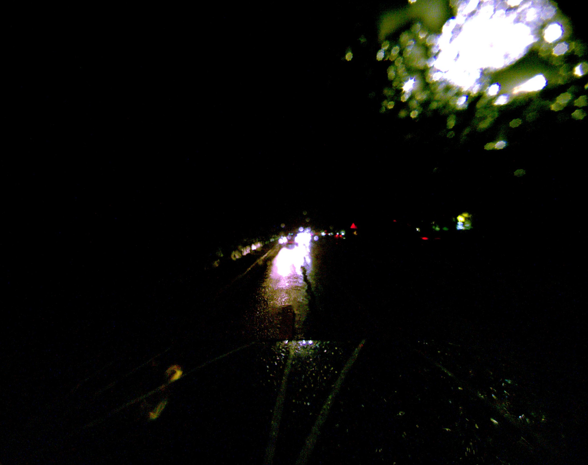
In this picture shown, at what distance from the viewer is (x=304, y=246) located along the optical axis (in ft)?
74.8

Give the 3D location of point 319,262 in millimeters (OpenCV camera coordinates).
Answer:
(1321, 1525, 11357)

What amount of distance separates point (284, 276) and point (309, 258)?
5164mm

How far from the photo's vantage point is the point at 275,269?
31.2 ft

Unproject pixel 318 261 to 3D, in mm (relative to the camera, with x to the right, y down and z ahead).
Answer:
(1322, 1479, 11597)

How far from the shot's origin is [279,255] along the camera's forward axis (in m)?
15.2

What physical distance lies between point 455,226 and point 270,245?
2581 inches

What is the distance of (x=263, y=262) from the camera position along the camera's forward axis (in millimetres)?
11699

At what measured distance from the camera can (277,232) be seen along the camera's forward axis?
40.4 meters

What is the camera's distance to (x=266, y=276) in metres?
8.09

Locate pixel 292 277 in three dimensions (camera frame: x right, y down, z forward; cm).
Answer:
(-9, 160, 771)

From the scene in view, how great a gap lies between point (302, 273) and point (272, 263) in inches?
136

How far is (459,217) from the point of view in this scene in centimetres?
6873

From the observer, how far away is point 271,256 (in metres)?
14.8

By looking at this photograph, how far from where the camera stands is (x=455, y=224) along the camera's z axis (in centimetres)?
6327
